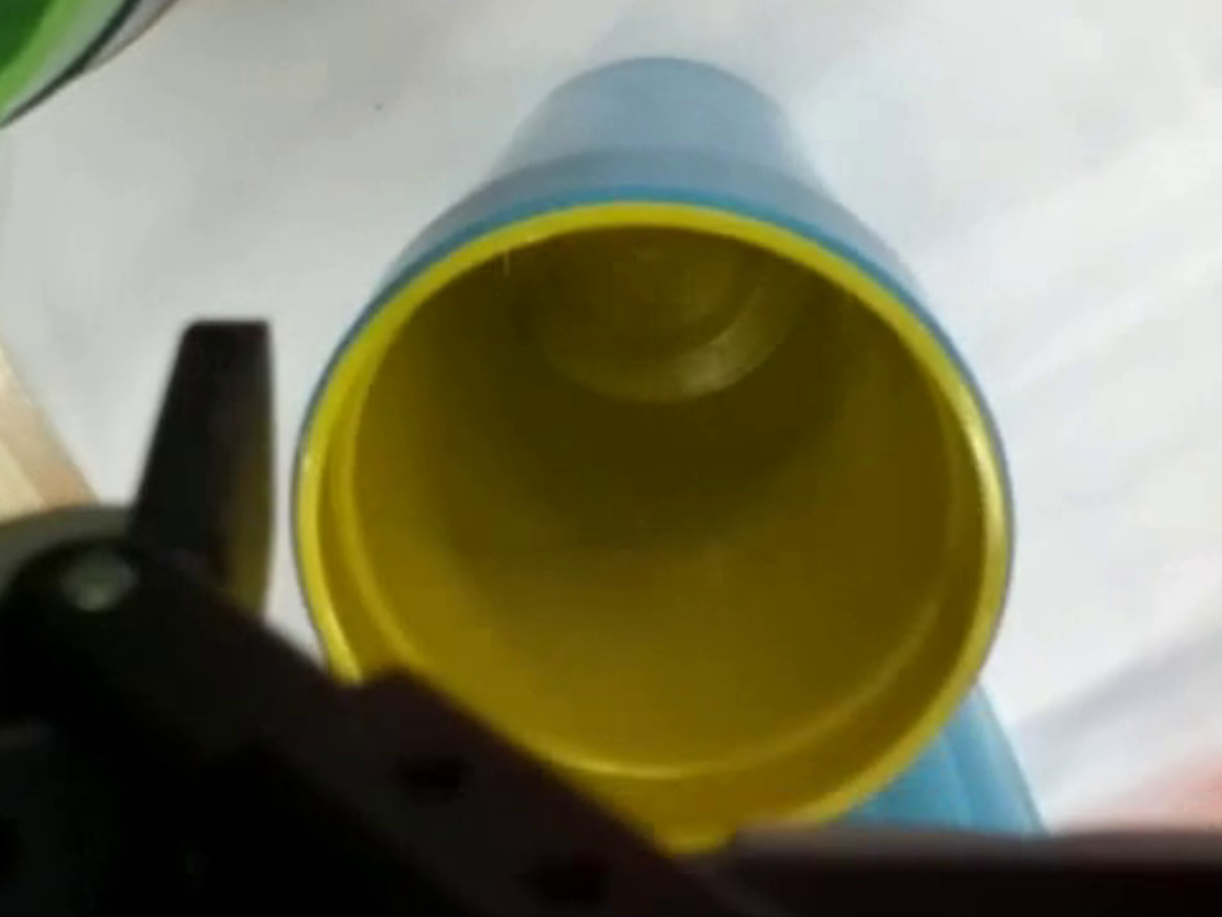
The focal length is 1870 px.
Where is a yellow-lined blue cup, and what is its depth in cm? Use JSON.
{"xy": [647, 485], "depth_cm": 33.1}
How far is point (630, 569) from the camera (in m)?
0.30
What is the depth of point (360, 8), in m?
0.37
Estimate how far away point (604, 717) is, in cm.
26.3
